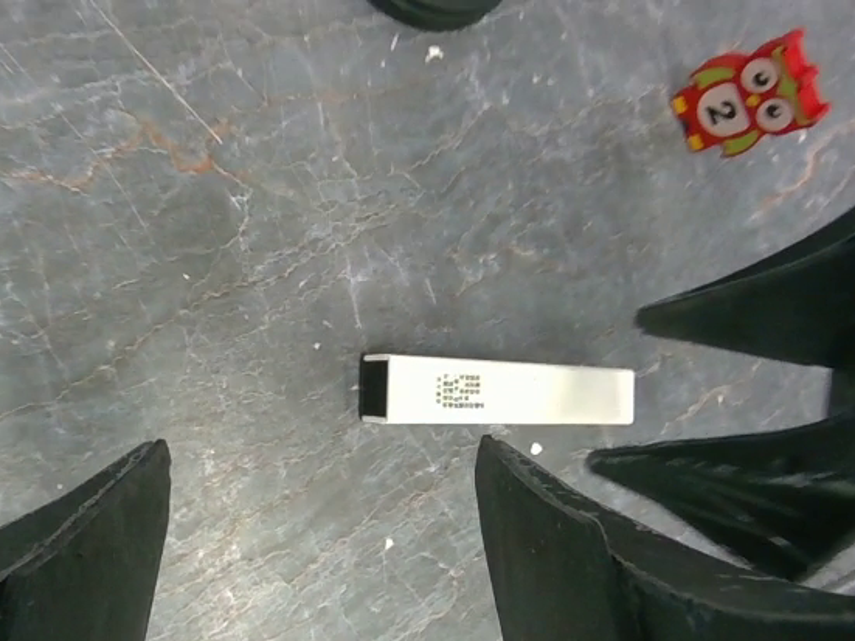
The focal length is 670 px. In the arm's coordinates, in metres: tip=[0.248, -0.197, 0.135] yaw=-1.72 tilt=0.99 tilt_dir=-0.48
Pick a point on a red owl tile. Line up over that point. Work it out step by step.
Red owl tile: at (739, 106)
Going straight down, the gripper lands at: (180, 435)
Gap right in the picture: about 0.303 m
Gap up in the picture: about 0.178 m
Picture right, in the arm's axes = (cos(yaw), sin(yaw)) = (cos(-1.72), sin(-1.72)) = (-0.149, -0.989)
Picture up, in the arm's axes = (-sin(yaw), cos(yaw)) = (0.989, -0.149)
Move = gap right * picture right + gap up * picture up = 0.303 * (-0.149, -0.989) + 0.178 * (0.989, -0.149) = (0.131, -0.326) m
Goal = tip + move = (0.248, -0.197) + (0.131, -0.326) = (0.379, -0.523) m
Distance to move = sqrt(0.131^2 + (-0.326)^2) = 0.351 m
Lined up to begin with (within 0.02 m)? 0.351 >= 0.02, so no
